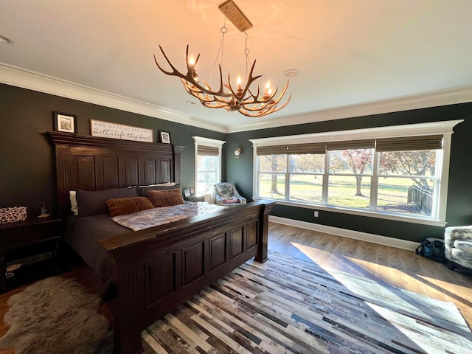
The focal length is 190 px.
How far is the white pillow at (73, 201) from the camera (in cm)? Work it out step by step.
Edges: (72, 190), (75, 215)
True size ≈ 36.9 cm
Apparent size = √((75 - 72)² + (215 - 190)²) = 25 px
Distance from the camera = focal length × true size / apparent size = 190 × 36.9 / 25 = 280.4 cm
